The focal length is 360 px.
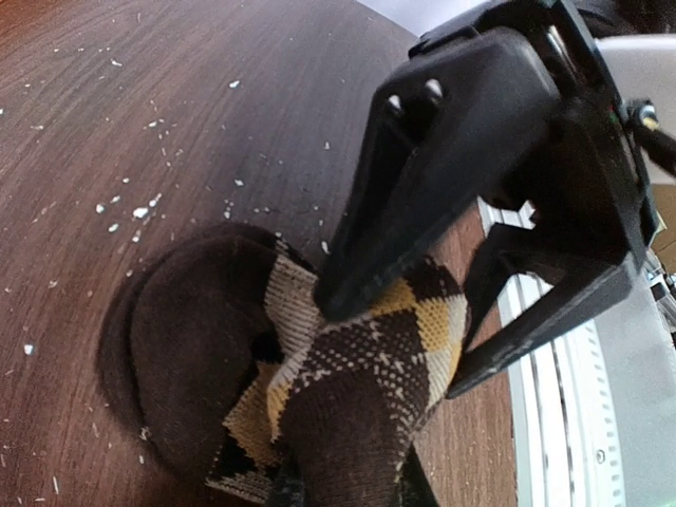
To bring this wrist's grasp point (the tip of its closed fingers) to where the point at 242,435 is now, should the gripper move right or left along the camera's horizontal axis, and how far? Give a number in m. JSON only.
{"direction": "left", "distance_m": 0.030}

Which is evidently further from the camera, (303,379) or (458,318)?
(458,318)

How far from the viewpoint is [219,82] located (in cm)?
16.8

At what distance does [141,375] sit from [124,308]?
2.2cm

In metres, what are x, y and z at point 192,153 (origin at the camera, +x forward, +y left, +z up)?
(0.136, 0.066, 0.047)

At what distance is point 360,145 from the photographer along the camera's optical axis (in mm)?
202

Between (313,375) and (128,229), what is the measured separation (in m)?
0.083

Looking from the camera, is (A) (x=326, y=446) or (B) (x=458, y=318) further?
(B) (x=458, y=318)

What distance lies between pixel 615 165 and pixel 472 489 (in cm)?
13.1

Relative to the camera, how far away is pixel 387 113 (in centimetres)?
9.6

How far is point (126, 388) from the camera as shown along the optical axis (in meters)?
0.082

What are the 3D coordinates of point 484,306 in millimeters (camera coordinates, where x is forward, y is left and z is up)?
(128, -52, -17)

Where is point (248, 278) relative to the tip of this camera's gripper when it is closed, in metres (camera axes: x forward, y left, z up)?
(0.015, 0.032, 0.048)

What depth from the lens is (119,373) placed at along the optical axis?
0.083m

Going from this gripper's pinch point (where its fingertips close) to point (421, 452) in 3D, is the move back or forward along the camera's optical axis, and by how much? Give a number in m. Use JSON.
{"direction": "forward", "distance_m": 0.027}

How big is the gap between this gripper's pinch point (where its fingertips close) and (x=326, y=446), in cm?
3.4

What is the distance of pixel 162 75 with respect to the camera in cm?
14.9

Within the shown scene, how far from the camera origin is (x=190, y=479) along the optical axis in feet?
0.258

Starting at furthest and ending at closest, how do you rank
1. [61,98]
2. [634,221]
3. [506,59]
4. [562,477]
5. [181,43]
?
[181,43] > [562,477] > [61,98] > [634,221] > [506,59]

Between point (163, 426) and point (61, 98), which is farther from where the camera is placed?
point (61, 98)

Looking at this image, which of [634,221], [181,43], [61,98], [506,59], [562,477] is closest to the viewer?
[506,59]

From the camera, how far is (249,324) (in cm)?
10.3

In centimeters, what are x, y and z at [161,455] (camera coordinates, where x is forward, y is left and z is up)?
(7.9, 5.1, -5.3)

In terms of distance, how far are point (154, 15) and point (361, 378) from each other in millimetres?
252

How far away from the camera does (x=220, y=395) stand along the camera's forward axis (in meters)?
0.090

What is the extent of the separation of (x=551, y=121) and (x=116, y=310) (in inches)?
5.15
